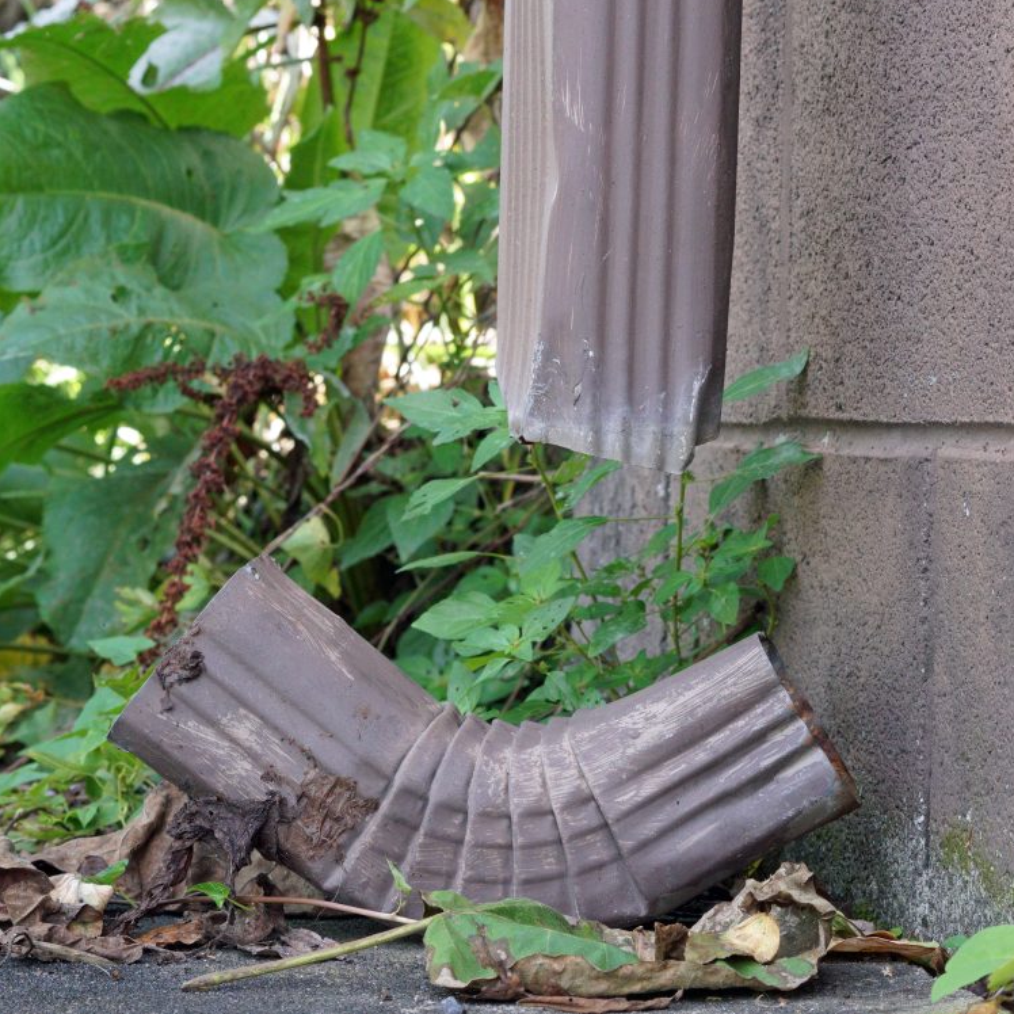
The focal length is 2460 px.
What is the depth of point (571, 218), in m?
0.937
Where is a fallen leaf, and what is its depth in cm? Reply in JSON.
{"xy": [639, 956], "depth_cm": 89.8}
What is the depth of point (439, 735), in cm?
99.9
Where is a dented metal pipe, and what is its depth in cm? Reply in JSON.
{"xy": [479, 776], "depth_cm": 98.2}
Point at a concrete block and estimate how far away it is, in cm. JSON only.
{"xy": [862, 654], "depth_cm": 100.1}
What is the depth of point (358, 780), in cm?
97.7
